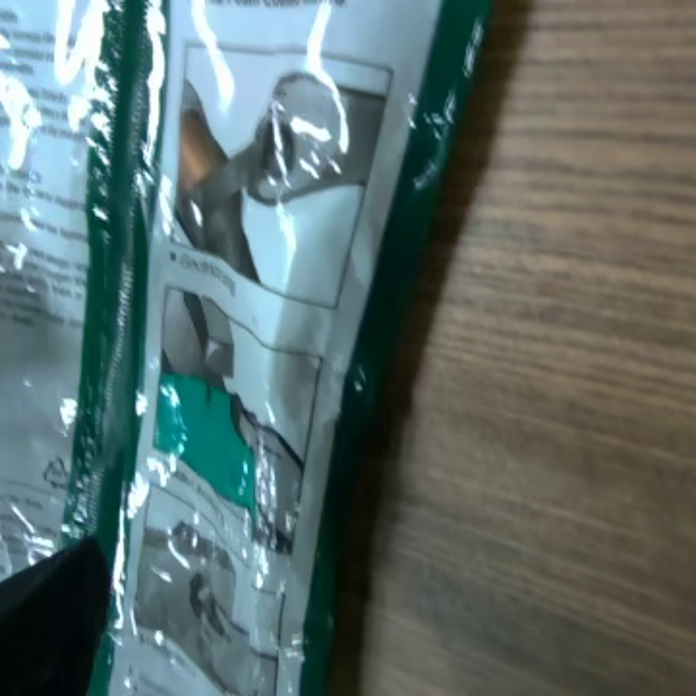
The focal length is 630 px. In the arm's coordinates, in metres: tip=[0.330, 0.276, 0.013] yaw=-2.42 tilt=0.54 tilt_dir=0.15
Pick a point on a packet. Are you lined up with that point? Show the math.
Packet: at (203, 138)
Spot straight below the gripper: (469, 517)
Offset right in the picture ≈ -0.050 m
Offset up in the picture ≈ 0.069 m
Picture right, in the arm's axes = (cos(yaw), sin(yaw)) = (cos(-2.42), sin(-2.42)) = (-0.751, -0.661)
Picture up, in the arm's axes = (-sin(yaw), cos(yaw)) = (0.661, -0.751)
Move = offset right × picture right + offset up × picture up = -0.050 × (-0.751, -0.661) + 0.069 × (0.661, -0.751) = (0.083, -0.019) m
Target = tip + move = (0.330, 0.276) + (0.083, -0.019) = (0.413, 0.257) m
Length of the move = √(0.083² + (-0.019)²) = 0.085 m
Lined up (within 0.02 m)? 0.085 ≥ 0.02, so no
